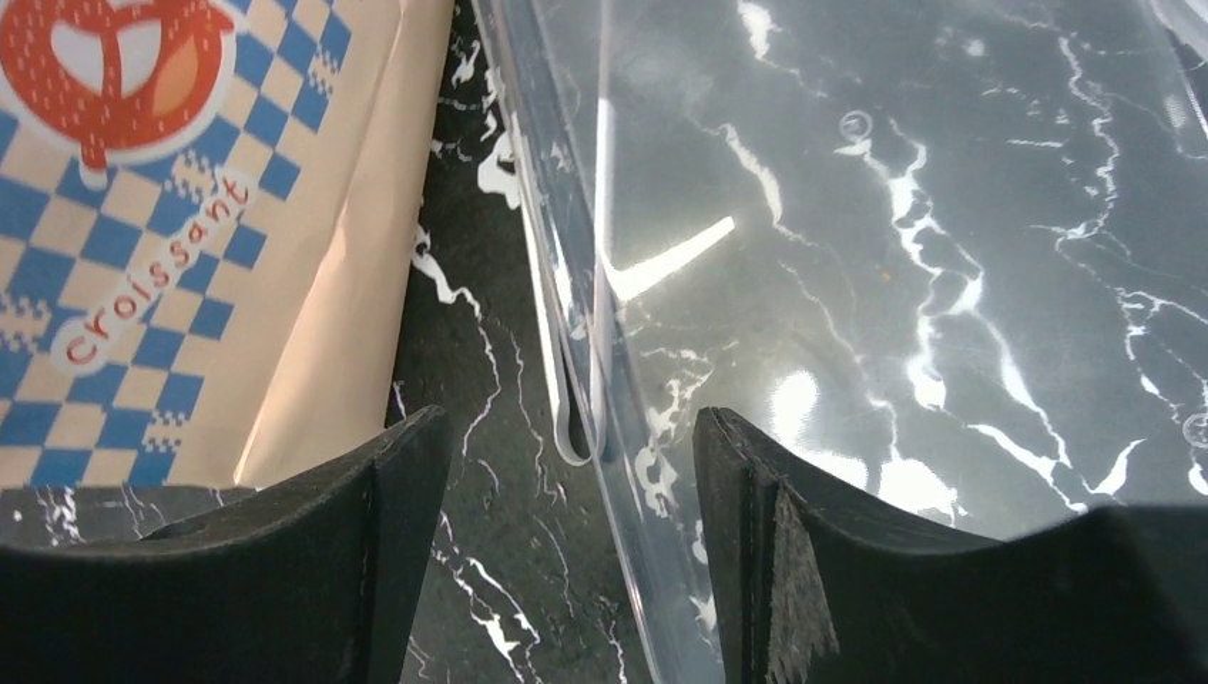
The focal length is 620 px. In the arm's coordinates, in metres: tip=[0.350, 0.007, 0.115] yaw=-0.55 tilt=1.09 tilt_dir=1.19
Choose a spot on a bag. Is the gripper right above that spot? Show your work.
Bag: pixel (215, 121)
Spot straight below the gripper: (656, 437)
Offset right in the image ≈ -0.089 m
Offset up in the image ≈ 0.078 m
Image right, in the arm's axes = (cos(yaw), sin(yaw)) = (cos(-0.55), sin(-0.55)) = (0.853, -0.523)
Image up, in the arm's axes = (-sin(yaw), cos(yaw)) = (0.523, 0.853)
Move = offset right × image right + offset up × image up = -0.089 × (0.853, -0.523) + 0.078 × (0.523, 0.853) = (-0.035, 0.113) m
New position = tip + move = (0.350, 0.007) + (-0.035, 0.113) = (0.315, 0.120) m
Length of the move = √((-0.035)² + 0.113²) = 0.118 m
Lined up (within 0.02 m)? 0.118 ≥ 0.02, so no
